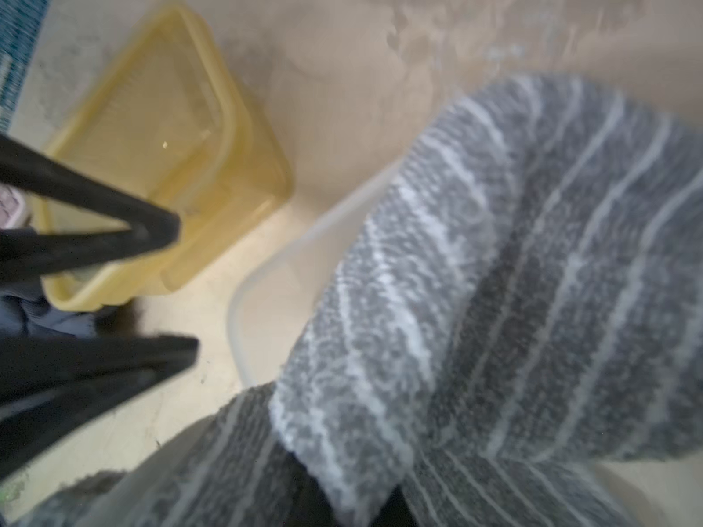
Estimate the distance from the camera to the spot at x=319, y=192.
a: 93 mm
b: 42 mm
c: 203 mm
c
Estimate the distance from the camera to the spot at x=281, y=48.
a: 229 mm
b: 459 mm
a
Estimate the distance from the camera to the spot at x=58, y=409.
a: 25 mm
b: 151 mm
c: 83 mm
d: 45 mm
c
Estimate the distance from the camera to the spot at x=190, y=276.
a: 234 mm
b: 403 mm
a
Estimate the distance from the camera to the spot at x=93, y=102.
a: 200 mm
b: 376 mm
a
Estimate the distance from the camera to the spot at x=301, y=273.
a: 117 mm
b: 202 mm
b
